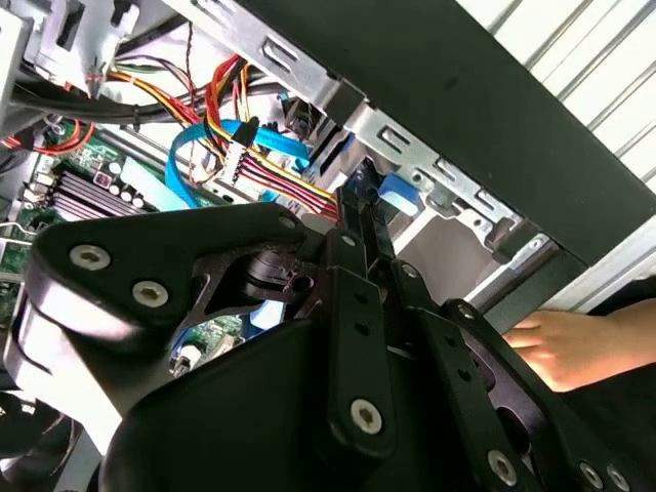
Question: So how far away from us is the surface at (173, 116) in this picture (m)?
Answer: 0.222 metres or so.

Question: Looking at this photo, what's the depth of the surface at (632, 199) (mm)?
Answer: About 152 millimetres.

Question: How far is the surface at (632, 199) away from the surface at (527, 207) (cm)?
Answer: Looks like 4.1 centimetres.

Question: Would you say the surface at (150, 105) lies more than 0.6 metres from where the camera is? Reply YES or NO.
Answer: NO

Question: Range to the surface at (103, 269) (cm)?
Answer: About 6.9 centimetres.

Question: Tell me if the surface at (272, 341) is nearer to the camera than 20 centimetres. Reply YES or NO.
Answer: YES

